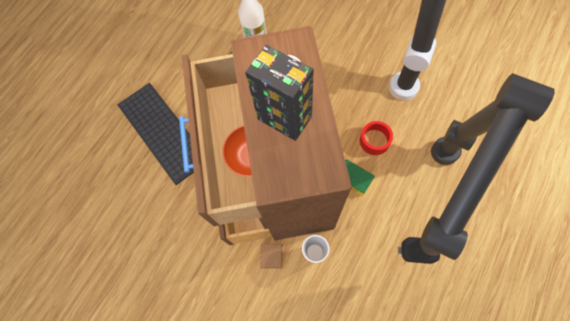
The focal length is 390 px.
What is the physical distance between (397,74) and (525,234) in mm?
601

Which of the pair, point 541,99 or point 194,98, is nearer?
point 541,99

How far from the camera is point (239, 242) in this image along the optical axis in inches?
44.46

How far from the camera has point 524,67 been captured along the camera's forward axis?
1.28 meters

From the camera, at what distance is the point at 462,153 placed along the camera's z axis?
119.5cm

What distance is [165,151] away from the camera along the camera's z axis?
4.028ft

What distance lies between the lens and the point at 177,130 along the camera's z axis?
1250mm

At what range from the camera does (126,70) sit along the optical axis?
1355 mm

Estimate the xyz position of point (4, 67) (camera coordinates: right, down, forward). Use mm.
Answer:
(-992, -328, 1384)

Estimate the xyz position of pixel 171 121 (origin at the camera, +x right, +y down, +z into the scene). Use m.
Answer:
(-0.366, -0.126, 1.262)

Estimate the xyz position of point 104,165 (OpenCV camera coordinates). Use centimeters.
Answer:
(-57.2, 1.5, 124.0)

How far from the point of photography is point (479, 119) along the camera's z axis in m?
0.84

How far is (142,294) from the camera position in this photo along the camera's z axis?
1103 mm

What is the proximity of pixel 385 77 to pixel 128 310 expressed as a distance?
3.468 ft

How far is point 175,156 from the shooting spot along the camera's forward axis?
121.9cm

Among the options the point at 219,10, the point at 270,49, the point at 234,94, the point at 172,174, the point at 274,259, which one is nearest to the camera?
the point at 270,49

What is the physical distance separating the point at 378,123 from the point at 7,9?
1.43 metres

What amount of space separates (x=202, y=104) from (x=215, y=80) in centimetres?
9.5

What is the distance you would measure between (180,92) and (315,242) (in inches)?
26.42

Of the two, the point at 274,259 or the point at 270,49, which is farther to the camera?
the point at 274,259

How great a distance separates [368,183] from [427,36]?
42.7cm

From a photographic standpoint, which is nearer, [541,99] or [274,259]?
[541,99]

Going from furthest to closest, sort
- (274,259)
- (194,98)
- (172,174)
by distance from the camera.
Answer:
(172,174)
(274,259)
(194,98)
